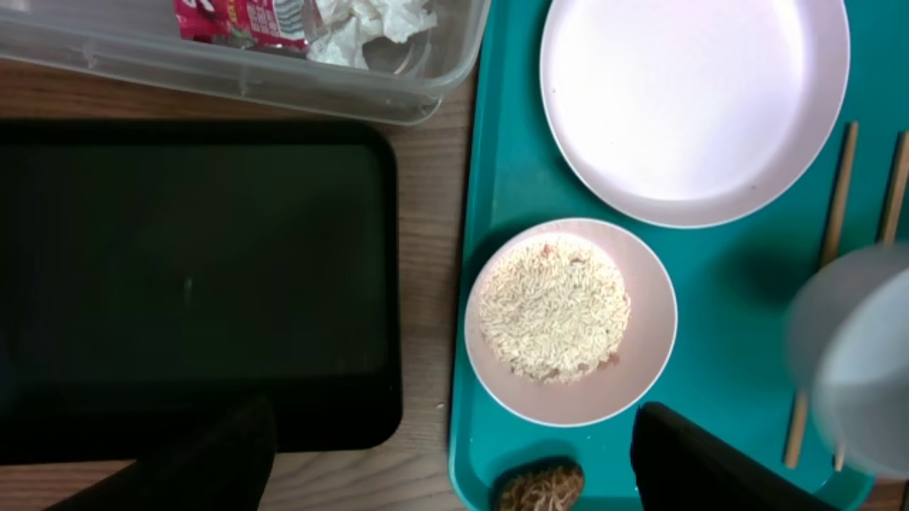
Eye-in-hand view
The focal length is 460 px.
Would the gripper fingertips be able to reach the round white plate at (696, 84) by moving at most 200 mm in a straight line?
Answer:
no
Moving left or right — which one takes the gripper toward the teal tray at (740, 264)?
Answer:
right
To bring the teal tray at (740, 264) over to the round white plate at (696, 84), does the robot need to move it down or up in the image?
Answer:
up
